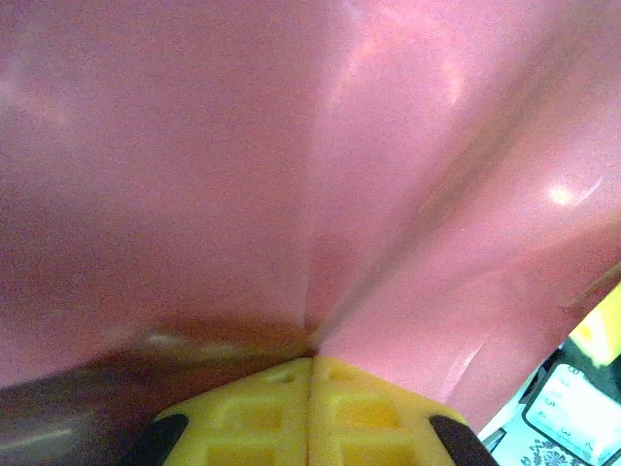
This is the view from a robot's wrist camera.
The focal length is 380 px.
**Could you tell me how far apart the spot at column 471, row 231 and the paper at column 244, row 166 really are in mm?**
71 mm.

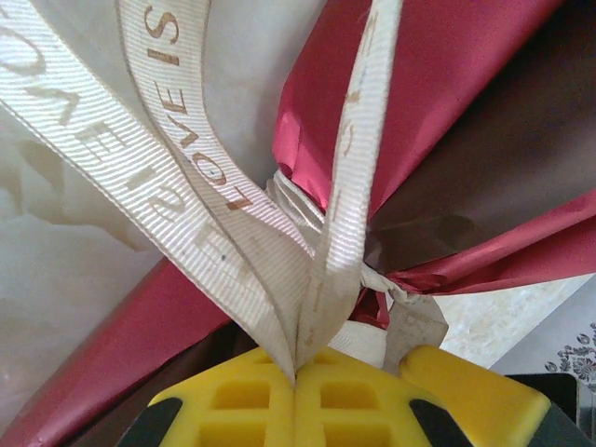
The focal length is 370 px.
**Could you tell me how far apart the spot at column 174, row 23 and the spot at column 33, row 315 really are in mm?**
99 mm.

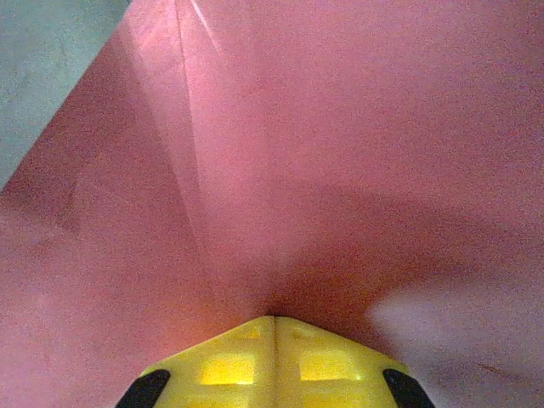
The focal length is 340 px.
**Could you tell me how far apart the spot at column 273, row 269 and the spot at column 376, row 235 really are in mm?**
29 mm.

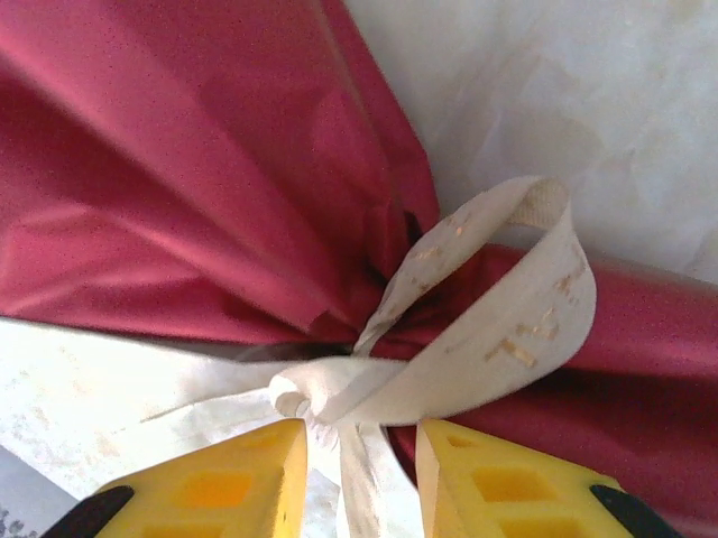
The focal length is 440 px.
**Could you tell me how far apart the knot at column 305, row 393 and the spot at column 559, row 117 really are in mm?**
100 mm.

